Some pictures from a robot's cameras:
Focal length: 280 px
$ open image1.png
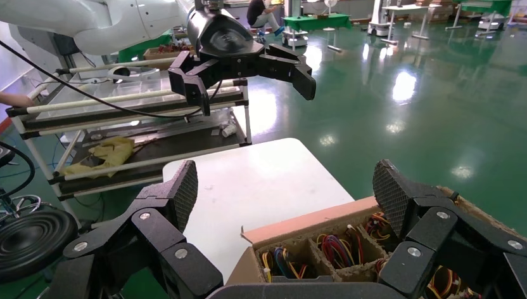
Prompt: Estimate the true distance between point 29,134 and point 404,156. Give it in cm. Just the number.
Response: 241

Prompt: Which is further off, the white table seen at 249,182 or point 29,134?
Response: point 29,134

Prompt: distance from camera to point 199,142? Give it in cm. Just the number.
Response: 184

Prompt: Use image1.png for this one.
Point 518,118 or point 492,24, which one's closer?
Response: point 518,118

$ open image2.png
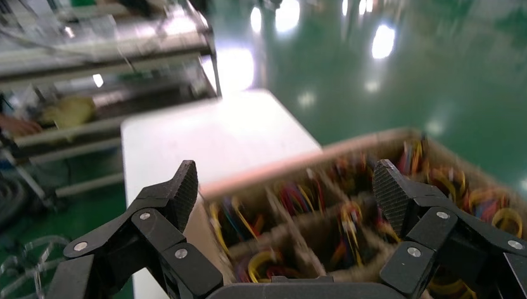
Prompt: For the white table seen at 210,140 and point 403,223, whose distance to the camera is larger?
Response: white table seen at 210,140

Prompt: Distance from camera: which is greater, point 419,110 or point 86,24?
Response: point 419,110

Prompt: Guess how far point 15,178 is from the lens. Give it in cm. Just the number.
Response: 166

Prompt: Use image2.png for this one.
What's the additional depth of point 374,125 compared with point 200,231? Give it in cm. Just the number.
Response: 173

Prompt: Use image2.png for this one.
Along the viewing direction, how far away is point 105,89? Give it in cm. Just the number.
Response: 183

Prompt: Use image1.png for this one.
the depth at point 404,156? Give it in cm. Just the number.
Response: 224

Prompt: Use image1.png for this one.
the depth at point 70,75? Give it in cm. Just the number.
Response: 178

